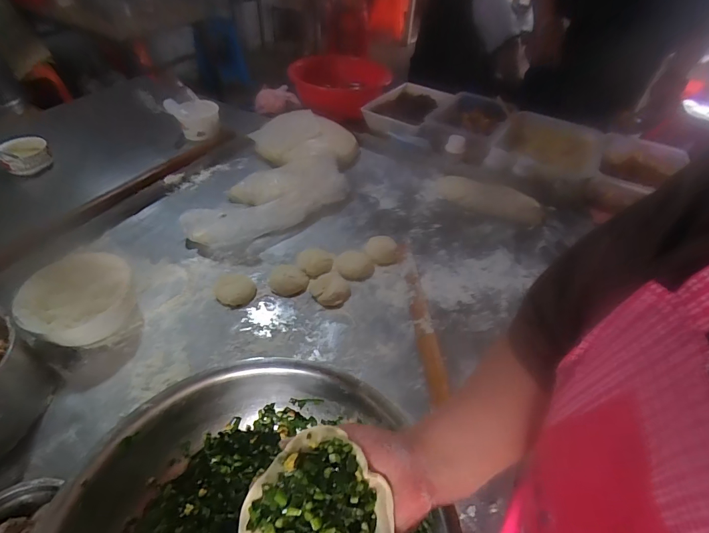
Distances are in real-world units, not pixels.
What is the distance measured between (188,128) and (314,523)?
39.18 inches

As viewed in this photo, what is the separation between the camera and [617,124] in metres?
1.05

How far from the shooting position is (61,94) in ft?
6.74

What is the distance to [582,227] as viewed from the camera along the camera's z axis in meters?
0.82

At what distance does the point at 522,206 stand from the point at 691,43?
25.88 inches

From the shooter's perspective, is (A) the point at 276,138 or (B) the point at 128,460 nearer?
(B) the point at 128,460

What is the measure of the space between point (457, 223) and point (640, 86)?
45.17 inches

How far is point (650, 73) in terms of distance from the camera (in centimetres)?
137.5

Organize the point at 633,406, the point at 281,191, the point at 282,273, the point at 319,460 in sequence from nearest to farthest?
the point at 633,406 → the point at 319,460 → the point at 282,273 → the point at 281,191

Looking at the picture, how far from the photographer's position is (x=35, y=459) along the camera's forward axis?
1.586 ft

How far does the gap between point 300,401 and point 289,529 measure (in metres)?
0.22

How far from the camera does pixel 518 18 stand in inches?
86.85

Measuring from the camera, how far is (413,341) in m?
0.62

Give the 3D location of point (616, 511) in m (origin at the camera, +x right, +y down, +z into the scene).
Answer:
(0.137, 0.128, 0.198)

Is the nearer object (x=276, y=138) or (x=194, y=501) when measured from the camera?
(x=194, y=501)

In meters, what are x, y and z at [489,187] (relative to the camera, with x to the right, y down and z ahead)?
(0.312, -0.183, 0.874)

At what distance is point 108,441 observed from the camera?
402 millimetres

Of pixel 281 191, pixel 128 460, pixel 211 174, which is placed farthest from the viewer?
pixel 211 174

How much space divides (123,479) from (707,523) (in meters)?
0.49

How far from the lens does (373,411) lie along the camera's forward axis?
44.5cm

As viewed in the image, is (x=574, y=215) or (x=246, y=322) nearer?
(x=246, y=322)

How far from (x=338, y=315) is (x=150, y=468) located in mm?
336

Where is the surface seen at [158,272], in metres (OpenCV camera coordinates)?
(-0.366, 0.011, 0.710)
